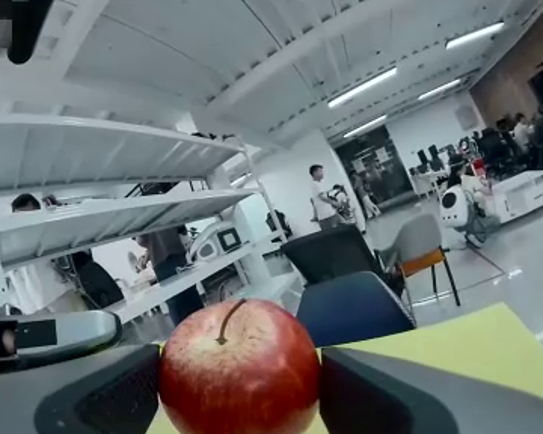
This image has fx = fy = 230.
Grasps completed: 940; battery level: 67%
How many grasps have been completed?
940 grasps have been completed.
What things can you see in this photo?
I can see a red apple between dark gripper jaws, a yellow surface, white shelves, chairs, several people and ceiling lights.
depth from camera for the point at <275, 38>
The camera is 226 centimetres from the point at <275, 38>.
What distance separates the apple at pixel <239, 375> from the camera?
The depth is 7 centimetres.
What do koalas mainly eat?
Koalas mainly eat eucalyptus leaves.
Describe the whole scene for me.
A gripper is holding a red apple above a yellow surface in a large, bright indoor workspace. Behind it are white shelves and some chairs. Several people are in the background, and the room has a white ceiling with long lights.
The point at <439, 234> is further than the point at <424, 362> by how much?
Depth difference is 107 centimetres.
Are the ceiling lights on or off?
The ceiling lights are on.
